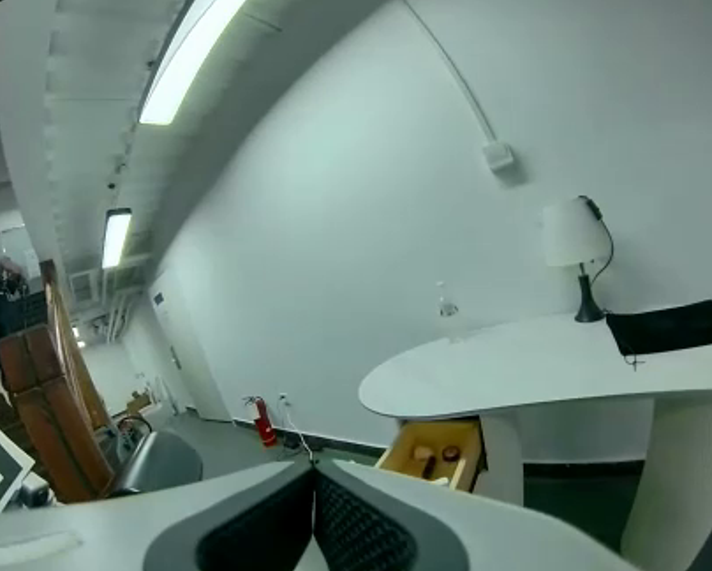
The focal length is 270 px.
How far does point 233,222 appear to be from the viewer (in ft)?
5.67

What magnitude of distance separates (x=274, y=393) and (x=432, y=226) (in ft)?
5.58

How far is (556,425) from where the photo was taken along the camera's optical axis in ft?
2.86

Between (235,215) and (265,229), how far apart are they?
12.86 inches

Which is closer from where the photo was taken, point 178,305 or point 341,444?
point 341,444

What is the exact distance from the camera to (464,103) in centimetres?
85.6

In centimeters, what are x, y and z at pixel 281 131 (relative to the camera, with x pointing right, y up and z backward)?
(-37.1, 82.8, -132.6)

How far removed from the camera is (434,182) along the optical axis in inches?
38.65

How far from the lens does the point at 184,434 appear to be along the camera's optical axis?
2767 millimetres

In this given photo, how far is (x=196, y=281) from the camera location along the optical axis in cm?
226.9

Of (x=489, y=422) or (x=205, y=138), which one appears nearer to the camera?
(x=489, y=422)

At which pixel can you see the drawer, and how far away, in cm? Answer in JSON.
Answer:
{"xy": [439, 448], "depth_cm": 67.5}

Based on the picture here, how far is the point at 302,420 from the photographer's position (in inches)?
71.58

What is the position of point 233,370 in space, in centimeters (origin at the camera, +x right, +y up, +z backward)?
(-114.7, -78.5, -225.6)

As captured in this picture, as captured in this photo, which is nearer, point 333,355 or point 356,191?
point 356,191

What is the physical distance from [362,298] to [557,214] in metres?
0.85

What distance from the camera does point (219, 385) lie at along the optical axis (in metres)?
2.54

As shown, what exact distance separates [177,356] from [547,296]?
392.6 centimetres
